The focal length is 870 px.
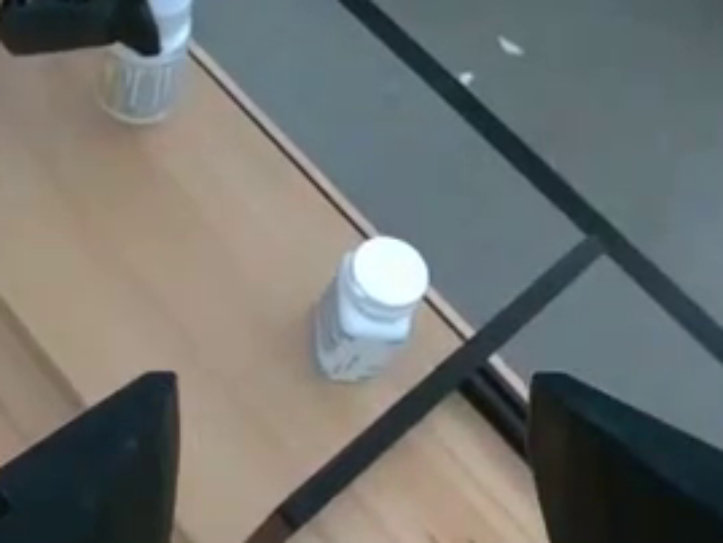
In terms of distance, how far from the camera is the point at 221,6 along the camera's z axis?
72.60 inches

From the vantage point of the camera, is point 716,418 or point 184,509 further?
point 716,418

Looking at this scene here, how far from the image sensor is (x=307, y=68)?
5.971 ft

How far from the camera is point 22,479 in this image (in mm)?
73

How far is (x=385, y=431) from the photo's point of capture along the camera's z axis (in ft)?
1.079

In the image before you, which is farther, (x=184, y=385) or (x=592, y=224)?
(x=592, y=224)

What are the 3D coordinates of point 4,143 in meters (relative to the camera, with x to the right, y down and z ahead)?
(-0.211, -0.075, 0.497)

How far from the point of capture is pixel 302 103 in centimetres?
176.3

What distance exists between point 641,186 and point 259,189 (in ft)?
5.034

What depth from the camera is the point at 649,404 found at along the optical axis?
1639 mm

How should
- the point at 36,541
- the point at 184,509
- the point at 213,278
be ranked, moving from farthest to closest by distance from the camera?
the point at 213,278 > the point at 184,509 > the point at 36,541

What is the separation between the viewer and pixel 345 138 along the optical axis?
175.0cm

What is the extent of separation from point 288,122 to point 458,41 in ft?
1.629

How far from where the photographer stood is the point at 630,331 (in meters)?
1.713

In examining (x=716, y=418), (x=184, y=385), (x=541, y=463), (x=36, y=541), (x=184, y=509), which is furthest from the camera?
(x=716, y=418)

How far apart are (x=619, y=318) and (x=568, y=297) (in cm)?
10.6

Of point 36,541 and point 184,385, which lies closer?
point 36,541

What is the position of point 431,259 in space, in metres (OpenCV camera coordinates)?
(0.127, -0.023, 1.656)

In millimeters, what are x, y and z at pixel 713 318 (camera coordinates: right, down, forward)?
(686, 91, 1782)

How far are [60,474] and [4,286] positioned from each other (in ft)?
1.366

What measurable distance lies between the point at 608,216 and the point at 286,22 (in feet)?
2.597

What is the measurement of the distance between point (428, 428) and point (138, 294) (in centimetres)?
19.5

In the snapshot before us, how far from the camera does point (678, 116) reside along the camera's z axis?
2.061 m
